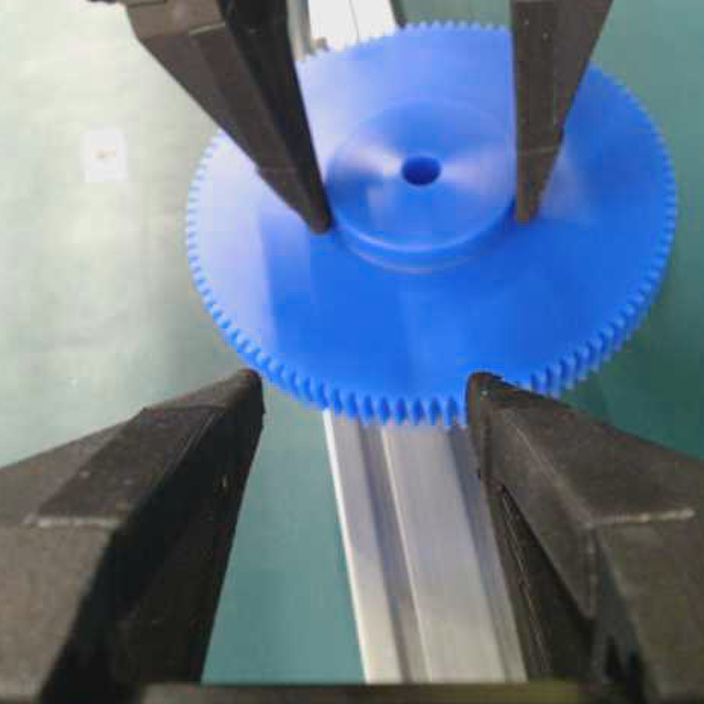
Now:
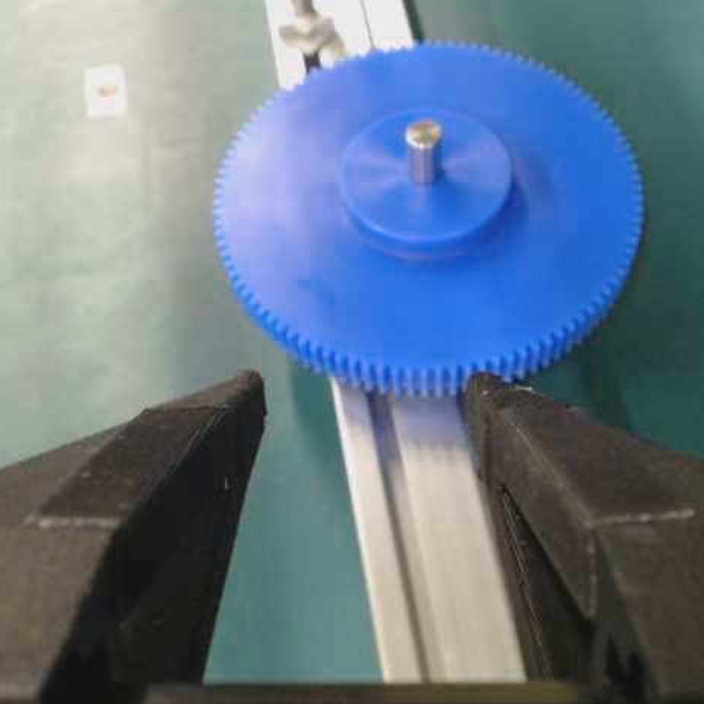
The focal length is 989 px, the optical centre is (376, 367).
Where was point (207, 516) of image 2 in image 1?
on the gripper
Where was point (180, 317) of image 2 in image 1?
[176, 391]
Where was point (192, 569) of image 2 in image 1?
on the gripper
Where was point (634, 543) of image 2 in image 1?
on the gripper
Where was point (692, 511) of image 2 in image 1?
on the gripper
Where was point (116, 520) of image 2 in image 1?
on the gripper
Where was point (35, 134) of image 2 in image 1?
[33, 198]
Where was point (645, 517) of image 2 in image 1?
on the gripper
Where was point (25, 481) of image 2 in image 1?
on the gripper
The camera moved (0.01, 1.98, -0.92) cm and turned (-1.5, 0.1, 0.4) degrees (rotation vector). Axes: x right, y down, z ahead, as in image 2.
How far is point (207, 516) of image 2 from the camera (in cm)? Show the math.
Same point in image 1: it moves with the camera, so can't triangulate
Depth ≈ 12.5 cm
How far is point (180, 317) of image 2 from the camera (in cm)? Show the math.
Same point in image 1: (176, 391)
Lens distortion: small
Corrected for the turn = (176, 391) rotated by (1.5, -0.1, -0.4) degrees = (174, 367)
Shift in y = 367 - 317 = 50 px
Pixels from centre = 367 - 367 = 0 px
Depth = (focal length × move down - pixels from centre × move ahead) / shift = (989 × 1.98 - 0 × (-0.92)) / 50 = (1958.22 - 0) / 50 = 1958.22 / 50 = 39.2 cm
